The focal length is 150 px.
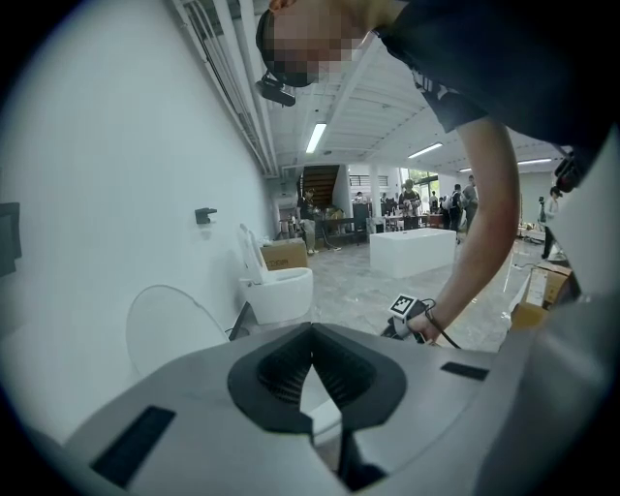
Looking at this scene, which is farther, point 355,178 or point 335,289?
point 355,178

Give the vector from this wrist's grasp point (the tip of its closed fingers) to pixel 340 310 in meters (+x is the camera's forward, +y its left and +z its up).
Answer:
(1.186, -0.273, -0.515)

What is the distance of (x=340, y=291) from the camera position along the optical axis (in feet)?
5.348

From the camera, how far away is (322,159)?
144.91 inches

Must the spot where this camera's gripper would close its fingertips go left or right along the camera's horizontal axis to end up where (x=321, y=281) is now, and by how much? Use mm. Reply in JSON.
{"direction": "right", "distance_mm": 133}

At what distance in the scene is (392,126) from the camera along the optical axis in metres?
2.487

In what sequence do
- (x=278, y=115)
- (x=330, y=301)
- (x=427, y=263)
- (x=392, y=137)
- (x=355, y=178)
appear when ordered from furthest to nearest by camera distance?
1. (x=355, y=178)
2. (x=392, y=137)
3. (x=278, y=115)
4. (x=427, y=263)
5. (x=330, y=301)

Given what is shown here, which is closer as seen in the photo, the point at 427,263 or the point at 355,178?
the point at 427,263

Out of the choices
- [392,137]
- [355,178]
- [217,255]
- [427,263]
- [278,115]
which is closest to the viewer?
[217,255]

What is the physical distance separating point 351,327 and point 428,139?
14.794ft

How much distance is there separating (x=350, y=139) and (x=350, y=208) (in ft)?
6.088

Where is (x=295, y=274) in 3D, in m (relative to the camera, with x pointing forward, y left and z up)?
(1.377, 0.140, -0.235)

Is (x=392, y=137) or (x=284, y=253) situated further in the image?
(x=392, y=137)

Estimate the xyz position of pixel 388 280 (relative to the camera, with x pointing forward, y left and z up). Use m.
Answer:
(1.701, -0.995, -0.386)

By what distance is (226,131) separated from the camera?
63.77 inches

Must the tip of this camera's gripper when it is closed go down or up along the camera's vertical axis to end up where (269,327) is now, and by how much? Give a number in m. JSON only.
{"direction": "down", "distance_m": 0.645}

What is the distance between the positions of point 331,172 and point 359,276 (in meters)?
3.522

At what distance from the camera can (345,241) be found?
3.686 meters

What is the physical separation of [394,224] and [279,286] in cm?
302.5

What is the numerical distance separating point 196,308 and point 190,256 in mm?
587

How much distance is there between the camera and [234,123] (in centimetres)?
201.2

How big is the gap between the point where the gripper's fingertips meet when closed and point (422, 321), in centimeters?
31.7

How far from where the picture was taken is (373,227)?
3.233 m

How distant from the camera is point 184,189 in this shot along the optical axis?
2.557ft

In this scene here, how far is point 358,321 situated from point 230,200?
197.9cm

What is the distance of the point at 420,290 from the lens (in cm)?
137.2

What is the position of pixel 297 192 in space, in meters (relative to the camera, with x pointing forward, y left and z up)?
(4.173, 0.380, 1.737)
